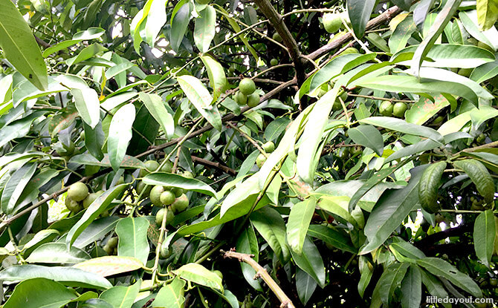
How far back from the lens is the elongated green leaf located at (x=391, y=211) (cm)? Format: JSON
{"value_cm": 54.4}

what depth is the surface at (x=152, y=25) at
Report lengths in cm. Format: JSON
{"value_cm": 68.1}

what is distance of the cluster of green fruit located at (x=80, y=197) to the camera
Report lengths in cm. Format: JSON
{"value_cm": 75.3}

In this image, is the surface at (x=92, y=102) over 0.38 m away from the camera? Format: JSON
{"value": true}

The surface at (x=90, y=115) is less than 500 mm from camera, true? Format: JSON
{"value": false}

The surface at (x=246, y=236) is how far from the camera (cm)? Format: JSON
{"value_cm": 64.2}

